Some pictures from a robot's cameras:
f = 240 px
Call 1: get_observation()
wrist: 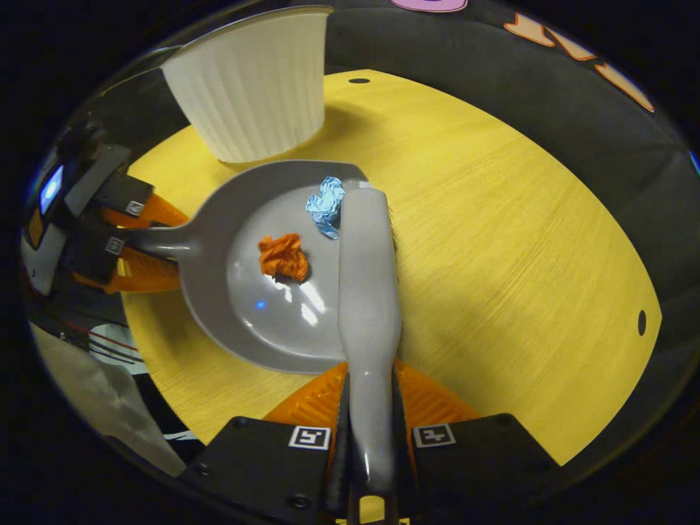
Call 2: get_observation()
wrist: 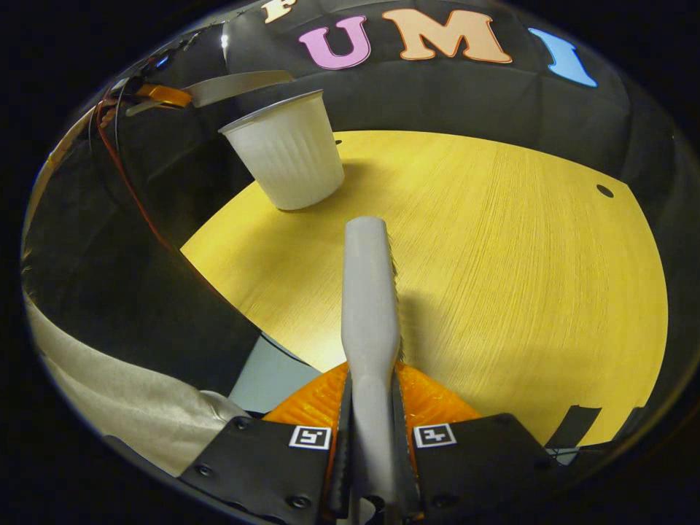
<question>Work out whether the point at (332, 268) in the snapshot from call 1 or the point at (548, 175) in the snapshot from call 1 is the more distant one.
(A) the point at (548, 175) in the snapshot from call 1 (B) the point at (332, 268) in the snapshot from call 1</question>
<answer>A</answer>
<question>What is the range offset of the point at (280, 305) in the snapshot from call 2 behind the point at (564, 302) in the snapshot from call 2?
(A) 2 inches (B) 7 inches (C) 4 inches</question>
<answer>C</answer>
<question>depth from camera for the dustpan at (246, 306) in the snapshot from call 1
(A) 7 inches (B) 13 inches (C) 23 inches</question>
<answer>A</answer>
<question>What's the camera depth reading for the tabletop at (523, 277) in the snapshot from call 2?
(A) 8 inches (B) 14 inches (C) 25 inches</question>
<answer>A</answer>
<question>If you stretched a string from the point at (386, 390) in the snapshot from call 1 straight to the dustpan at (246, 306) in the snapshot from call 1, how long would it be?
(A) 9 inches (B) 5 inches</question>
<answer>B</answer>
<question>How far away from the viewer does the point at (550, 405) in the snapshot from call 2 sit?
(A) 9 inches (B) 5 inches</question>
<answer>B</answer>
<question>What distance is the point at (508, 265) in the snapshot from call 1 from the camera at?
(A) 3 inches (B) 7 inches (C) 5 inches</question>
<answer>B</answer>
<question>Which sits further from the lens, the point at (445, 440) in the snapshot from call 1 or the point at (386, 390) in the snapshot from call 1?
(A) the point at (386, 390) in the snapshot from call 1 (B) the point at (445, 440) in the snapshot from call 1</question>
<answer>A</answer>
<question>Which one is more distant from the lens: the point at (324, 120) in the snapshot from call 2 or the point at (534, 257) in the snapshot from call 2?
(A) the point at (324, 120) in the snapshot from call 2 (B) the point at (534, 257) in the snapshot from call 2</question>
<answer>A</answer>
